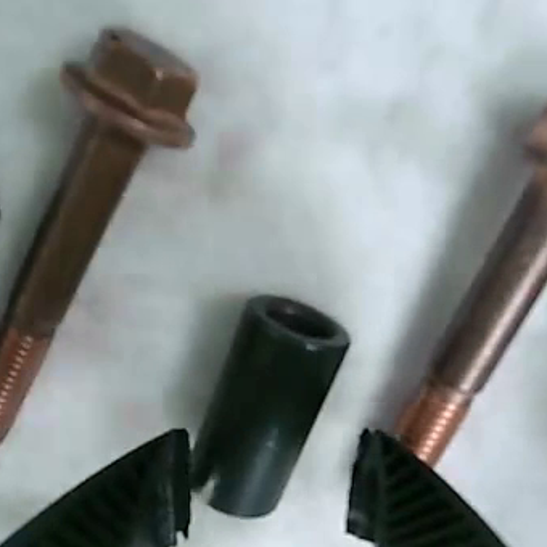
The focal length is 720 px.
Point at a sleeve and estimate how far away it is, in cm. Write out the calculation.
Location: (274, 386)
Opposite edges: (217, 511), (306, 304)
Span in the image = √((306 − 217)² + (511 − 304)²) = 225 px
Actual span ≈ 4.0 cm
Distance = focal length × actual span ÷ span in the image = 720 × 4.0 ÷ 225 = 12.8 cm
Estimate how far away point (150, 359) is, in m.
0.127
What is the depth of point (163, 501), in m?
0.116
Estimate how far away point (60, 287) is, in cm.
11.5
